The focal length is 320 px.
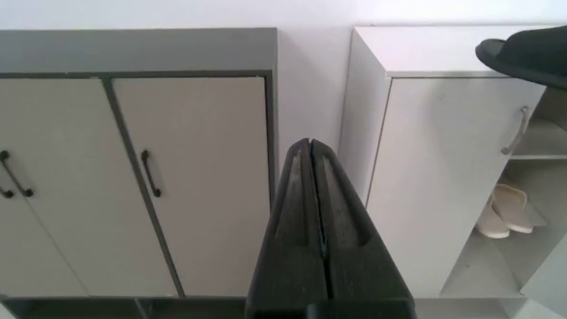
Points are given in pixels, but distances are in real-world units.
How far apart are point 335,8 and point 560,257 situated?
74.5 centimetres

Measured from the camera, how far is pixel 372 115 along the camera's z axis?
0.550m

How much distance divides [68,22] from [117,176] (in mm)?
366

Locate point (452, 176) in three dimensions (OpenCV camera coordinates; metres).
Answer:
(0.305, 0.031, 0.586)

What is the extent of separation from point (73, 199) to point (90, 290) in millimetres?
331

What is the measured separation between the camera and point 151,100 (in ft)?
1.638

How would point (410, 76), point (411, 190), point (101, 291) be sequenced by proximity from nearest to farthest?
point (410, 76) → point (411, 190) → point (101, 291)

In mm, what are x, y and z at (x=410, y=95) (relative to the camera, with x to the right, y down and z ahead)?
(190, -97, 488)

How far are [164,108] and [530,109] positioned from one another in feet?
1.890

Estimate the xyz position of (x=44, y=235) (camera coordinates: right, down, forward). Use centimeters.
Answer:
(-52.2, 16.6, 70.3)

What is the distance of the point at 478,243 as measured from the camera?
0.960 meters

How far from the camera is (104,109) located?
511mm

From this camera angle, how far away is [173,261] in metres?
0.739

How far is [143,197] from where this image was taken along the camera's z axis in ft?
2.030

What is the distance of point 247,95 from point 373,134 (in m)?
0.218

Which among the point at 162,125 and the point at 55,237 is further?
the point at 55,237

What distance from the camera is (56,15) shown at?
67.8 centimetres

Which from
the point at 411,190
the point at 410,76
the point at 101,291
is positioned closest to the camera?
the point at 410,76

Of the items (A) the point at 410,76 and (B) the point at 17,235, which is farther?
(B) the point at 17,235

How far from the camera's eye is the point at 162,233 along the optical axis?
2.231 ft

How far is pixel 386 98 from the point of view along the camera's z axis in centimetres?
49.2

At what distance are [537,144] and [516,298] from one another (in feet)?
1.556

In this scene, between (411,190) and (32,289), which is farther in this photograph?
(32,289)
